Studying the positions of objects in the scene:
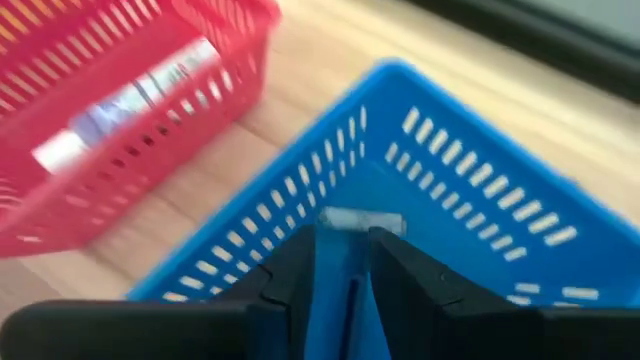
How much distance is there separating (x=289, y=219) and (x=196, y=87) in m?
0.070

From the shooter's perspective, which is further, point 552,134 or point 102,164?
point 552,134

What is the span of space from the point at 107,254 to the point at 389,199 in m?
0.143

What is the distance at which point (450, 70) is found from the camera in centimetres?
19.9

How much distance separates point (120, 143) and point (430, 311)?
0.120m

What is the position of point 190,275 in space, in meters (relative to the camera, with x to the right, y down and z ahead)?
(-0.043, 0.031, 0.109)

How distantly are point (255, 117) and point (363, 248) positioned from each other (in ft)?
0.311

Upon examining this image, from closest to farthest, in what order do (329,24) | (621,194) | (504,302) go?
(504,302) → (621,194) → (329,24)

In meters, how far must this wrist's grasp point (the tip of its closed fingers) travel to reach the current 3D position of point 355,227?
0.041

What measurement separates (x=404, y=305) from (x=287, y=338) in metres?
0.030

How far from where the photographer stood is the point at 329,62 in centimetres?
20.1

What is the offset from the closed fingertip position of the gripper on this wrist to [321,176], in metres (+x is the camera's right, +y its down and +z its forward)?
(-0.009, -0.021, 0.032)

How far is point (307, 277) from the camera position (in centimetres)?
8.1

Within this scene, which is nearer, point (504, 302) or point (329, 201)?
point (504, 302)

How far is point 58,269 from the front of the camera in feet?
0.514

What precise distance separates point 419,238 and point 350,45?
0.418 feet

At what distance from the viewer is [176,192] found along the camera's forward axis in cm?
17.0

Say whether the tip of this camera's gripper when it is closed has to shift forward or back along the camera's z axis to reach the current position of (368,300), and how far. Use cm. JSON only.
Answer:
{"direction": "forward", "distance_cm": 3.7}

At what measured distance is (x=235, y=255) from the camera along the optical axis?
0.125 m

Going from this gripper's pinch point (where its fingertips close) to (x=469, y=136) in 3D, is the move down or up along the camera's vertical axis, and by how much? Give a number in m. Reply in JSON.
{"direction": "up", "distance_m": 0.036}

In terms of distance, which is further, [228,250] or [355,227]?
[355,227]

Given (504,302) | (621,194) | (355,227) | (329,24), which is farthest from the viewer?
(329,24)

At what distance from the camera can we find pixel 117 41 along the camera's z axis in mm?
194

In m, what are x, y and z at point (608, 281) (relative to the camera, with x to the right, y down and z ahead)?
(0.100, 0.034, 0.110)

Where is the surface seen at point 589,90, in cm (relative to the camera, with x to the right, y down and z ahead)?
(16.4, -5.5, 19.3)

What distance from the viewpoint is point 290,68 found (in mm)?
198

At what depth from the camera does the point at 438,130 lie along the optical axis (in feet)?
0.432
